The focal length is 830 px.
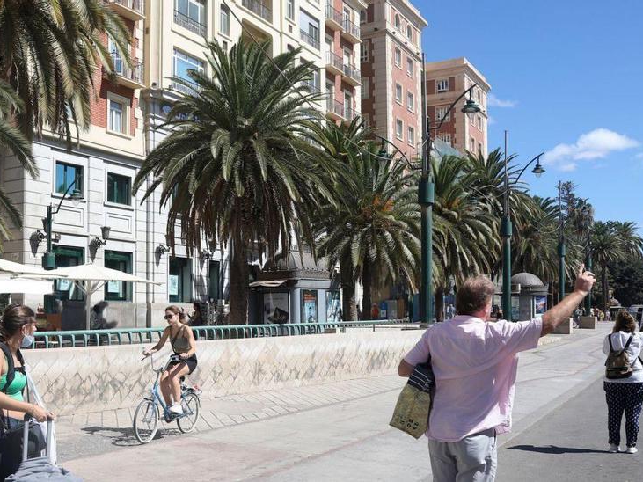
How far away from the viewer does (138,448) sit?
947 centimetres

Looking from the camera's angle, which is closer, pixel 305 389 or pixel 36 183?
pixel 305 389

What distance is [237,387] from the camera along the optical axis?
14699mm

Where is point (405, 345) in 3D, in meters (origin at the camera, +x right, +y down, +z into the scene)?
(2.08, 2.58, 20.86)

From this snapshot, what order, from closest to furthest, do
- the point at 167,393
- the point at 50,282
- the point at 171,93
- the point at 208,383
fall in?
the point at 167,393
the point at 208,383
the point at 50,282
the point at 171,93

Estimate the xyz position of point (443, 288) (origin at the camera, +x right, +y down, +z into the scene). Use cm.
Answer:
(528, 209, 3677)

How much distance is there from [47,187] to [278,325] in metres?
13.8

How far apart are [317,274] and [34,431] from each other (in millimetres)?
22833

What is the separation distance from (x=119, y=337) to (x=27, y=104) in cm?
619

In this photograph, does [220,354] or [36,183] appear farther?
[36,183]

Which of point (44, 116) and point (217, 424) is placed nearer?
point (217, 424)

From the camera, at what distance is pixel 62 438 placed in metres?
9.88

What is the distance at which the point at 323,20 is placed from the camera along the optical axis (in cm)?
4489

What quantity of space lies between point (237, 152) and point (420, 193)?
4556 mm

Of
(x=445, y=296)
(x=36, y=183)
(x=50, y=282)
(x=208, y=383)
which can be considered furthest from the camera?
(x=445, y=296)

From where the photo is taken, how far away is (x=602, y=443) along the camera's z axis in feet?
33.9

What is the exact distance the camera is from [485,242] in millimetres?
36333

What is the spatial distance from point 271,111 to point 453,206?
1585cm

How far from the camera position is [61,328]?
1107 inches

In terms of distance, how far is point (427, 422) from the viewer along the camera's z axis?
4.59 metres

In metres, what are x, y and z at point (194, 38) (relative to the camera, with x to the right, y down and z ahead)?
(-5.26, -8.44, 34.22)

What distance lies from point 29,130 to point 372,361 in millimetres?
9189

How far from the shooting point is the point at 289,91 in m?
21.6
